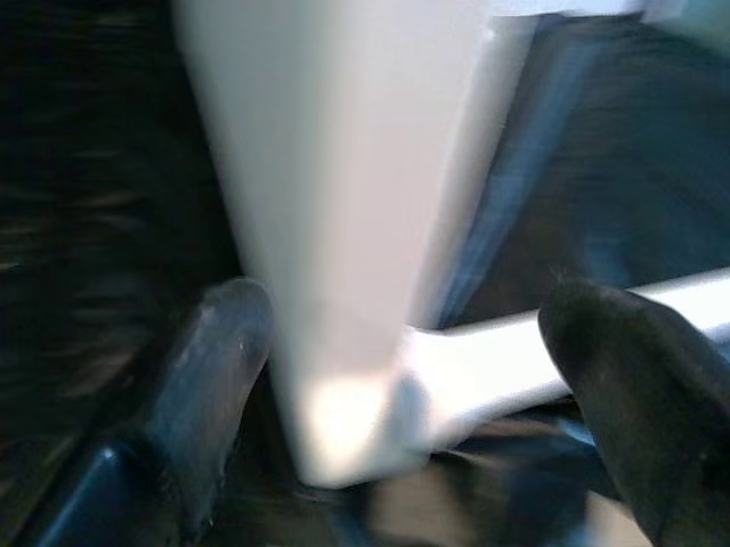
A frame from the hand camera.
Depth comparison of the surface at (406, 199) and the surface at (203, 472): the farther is the surface at (406, 199).
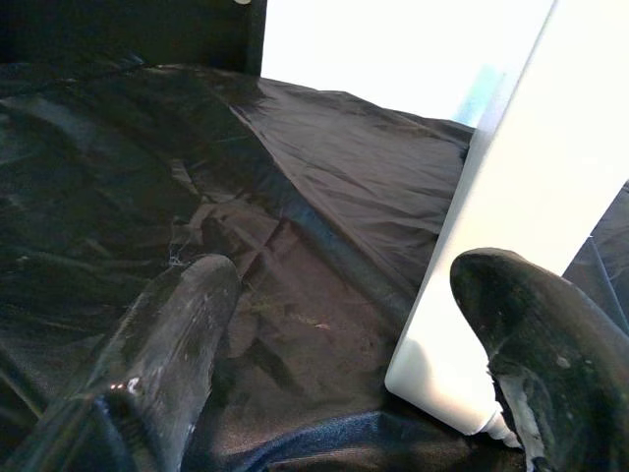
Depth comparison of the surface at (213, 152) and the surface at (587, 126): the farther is the surface at (213, 152).
